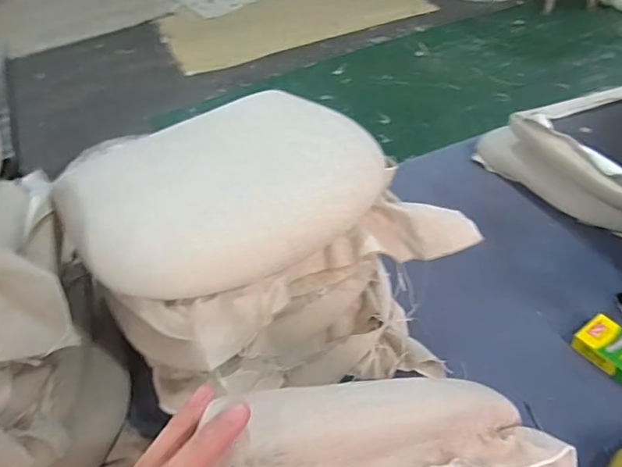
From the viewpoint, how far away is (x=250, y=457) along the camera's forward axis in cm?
25.3

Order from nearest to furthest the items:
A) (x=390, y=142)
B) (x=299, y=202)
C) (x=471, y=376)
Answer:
1. (x=299, y=202)
2. (x=471, y=376)
3. (x=390, y=142)

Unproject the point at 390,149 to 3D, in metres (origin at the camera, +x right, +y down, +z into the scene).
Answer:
(0.435, -0.457, 2.698)

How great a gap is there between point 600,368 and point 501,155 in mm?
579

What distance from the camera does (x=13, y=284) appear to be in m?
0.581

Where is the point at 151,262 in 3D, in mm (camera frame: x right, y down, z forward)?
(-192, 34, 612)

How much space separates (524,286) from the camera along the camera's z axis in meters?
0.964

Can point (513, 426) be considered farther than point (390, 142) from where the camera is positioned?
No

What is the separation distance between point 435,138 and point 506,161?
4.771ft

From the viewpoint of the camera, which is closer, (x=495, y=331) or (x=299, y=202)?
(x=299, y=202)

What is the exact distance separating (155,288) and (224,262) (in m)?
0.088

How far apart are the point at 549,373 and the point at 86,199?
78.3 centimetres

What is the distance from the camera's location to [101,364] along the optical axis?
860mm

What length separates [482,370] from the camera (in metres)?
0.856

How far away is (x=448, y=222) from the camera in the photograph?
670mm

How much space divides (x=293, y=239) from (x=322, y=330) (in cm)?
22.3

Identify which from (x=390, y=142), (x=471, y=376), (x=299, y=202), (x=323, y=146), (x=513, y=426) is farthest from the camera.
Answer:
(x=390, y=142)

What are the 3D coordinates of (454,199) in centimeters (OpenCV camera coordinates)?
(33.8, -8.0, 115.7)

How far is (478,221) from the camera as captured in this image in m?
1.111

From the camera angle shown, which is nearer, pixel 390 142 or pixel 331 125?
pixel 331 125

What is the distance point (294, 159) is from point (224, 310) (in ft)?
0.728

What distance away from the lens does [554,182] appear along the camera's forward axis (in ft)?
3.684

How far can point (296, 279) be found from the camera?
2.112 ft
